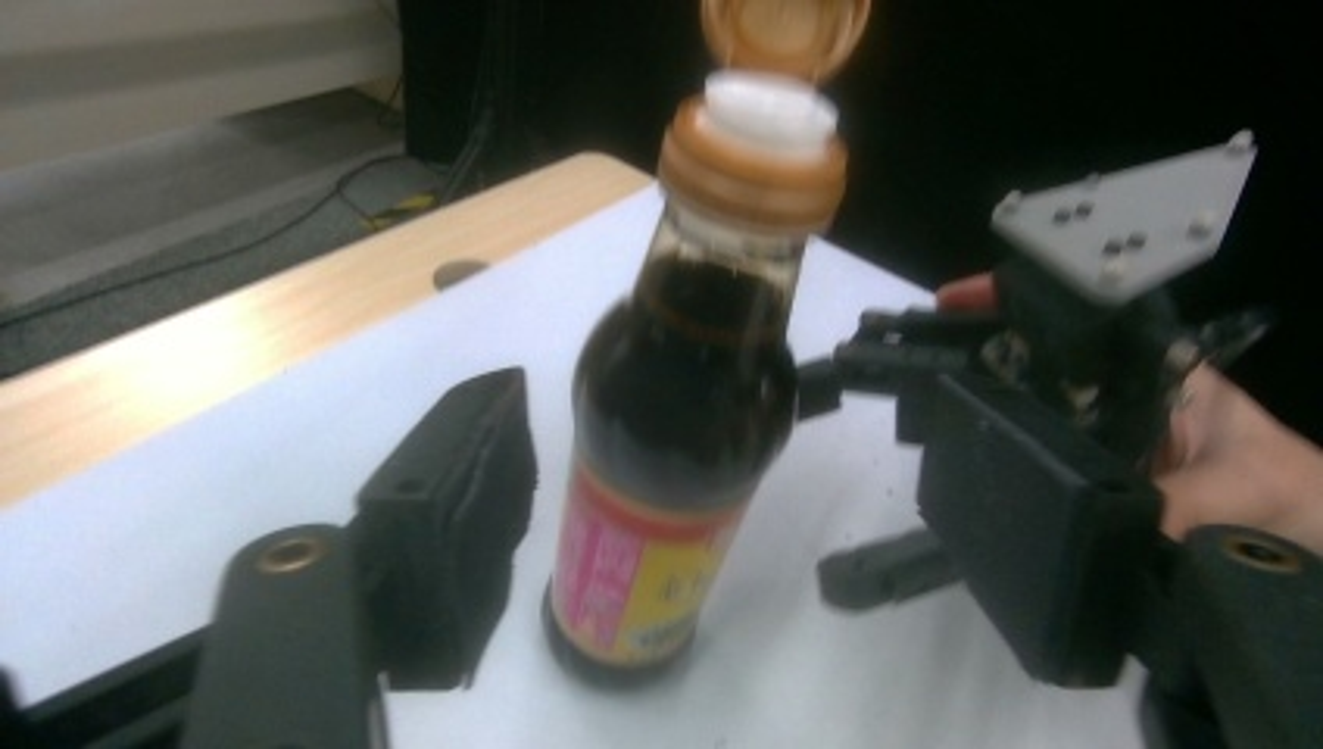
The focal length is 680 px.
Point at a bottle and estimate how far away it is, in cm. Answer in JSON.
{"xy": [688, 363], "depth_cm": 16.8}
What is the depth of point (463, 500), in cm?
7.3
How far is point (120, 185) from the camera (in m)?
1.554
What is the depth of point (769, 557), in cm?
34.5
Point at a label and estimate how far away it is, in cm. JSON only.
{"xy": [641, 557], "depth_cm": 20.7}
